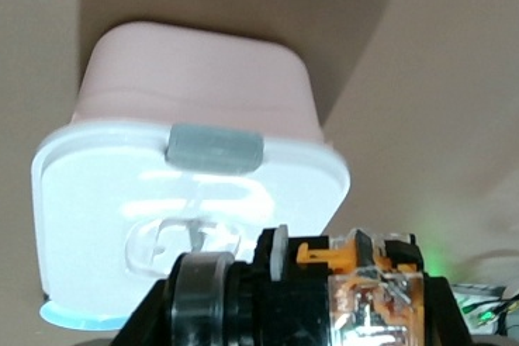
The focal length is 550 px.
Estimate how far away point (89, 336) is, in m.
1.072
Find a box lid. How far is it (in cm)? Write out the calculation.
Position in the image: (131, 196)
Edge pixels: (35, 225), (324, 225)
Apparent size = 324 - 35 = 289 px
Actual size: about 23.3 cm
Distance = focal length * actual size / apparent size = 550 * 23.3 / 289 = 44.3 cm
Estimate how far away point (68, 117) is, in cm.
55.8
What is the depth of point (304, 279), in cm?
13.6
